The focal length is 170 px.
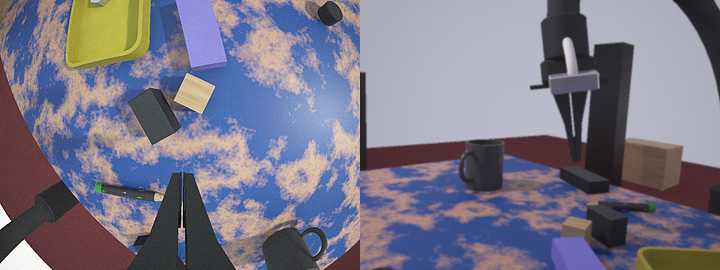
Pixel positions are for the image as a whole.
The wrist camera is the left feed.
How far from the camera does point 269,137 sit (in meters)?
0.20

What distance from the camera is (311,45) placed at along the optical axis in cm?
16.3

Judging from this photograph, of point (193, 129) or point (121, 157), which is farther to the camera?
point (121, 157)

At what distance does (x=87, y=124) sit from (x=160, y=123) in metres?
0.15

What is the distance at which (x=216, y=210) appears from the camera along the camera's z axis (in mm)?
238

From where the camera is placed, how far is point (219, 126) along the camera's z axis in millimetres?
212

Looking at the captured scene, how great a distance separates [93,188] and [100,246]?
1622mm

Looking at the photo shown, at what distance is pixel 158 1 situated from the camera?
189 millimetres

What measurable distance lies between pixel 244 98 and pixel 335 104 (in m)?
0.15

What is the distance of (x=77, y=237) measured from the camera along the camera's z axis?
4.553 feet

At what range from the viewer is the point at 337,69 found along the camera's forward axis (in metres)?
0.16

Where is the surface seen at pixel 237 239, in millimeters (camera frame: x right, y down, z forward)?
(101, 183, 243)

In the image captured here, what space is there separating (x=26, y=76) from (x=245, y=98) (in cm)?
45.8

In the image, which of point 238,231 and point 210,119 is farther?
point 238,231

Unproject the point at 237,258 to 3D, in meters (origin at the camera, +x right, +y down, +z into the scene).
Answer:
(0.113, 0.242, 0.254)

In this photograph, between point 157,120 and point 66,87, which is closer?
point 157,120

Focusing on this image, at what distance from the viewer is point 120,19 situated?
20.0 cm
